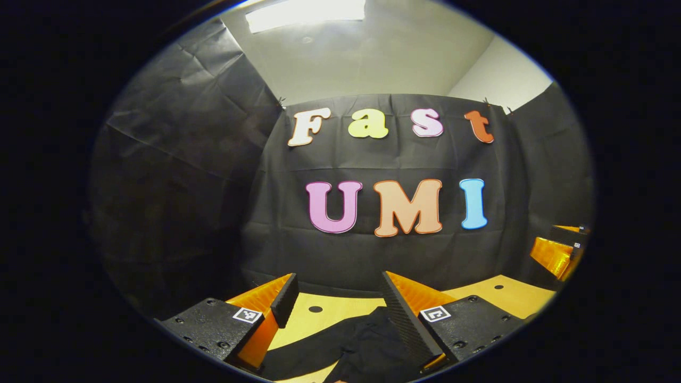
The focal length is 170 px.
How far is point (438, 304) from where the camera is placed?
0.234 feet

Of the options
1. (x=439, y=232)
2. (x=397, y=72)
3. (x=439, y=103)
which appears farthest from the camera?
(x=397, y=72)

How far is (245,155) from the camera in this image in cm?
80.9

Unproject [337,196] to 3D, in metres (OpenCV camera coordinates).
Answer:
(-0.016, 0.017, 0.849)

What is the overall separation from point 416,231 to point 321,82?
2372 millimetres

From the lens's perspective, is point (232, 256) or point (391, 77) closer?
point (232, 256)

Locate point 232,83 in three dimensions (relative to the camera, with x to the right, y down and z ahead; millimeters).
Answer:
(-506, -584, 498)

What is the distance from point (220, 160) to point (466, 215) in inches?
46.68

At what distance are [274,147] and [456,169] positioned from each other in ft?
3.66

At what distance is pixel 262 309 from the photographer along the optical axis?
0.07m

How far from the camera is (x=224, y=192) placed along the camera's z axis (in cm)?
66.7

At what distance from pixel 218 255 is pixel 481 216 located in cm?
133.1

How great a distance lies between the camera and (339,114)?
3.213 feet

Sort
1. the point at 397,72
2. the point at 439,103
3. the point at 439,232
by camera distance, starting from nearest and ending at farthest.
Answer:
the point at 439,232, the point at 439,103, the point at 397,72

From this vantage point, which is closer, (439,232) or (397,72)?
(439,232)

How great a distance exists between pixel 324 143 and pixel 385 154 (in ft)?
1.22

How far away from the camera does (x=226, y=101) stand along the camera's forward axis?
0.52 meters

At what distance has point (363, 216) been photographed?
782 mm

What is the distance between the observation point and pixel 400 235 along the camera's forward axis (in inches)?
28.17

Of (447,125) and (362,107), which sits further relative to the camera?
(362,107)

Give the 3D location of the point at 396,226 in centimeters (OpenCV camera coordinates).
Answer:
(25.6, 17.4, 73.2)

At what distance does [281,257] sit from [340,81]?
2423 mm

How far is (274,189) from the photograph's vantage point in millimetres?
968
